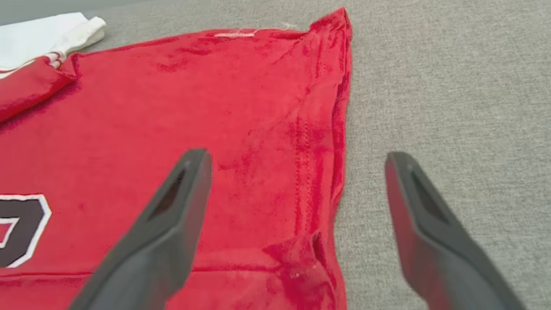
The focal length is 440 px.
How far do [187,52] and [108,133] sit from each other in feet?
0.251

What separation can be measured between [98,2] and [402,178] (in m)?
0.679

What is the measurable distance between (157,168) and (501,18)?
0.227 metres

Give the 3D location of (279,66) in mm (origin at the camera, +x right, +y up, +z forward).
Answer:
(3, 55, 267)

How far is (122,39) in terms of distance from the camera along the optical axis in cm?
34.6

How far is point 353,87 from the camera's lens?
24.6 centimetres

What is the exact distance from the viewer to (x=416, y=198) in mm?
91

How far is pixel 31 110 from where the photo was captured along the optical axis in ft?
0.949

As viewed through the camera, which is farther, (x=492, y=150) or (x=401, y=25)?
(x=401, y=25)

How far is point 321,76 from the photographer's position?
249 millimetres

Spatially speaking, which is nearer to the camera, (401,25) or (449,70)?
(449,70)

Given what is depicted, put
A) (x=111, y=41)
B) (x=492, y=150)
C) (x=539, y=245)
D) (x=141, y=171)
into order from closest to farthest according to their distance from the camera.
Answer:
(x=539, y=245) → (x=492, y=150) → (x=141, y=171) → (x=111, y=41)

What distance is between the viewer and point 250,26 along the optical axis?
0.317 m

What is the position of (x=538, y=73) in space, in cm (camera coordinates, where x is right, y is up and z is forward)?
(14.1, 4.3, 22.7)

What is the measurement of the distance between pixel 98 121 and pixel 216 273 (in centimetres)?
13.7

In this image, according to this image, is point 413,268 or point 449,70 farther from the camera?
point 449,70

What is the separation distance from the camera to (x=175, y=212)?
0.088 meters

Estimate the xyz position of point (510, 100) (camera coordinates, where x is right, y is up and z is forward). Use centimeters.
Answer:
(12.0, 2.8, 21.8)

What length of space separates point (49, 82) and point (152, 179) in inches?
4.76

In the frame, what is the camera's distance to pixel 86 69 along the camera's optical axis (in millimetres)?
312

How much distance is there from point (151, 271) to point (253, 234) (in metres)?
0.118

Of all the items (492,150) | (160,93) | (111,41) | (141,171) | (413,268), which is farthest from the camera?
(111,41)

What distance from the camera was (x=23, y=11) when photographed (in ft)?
2.250
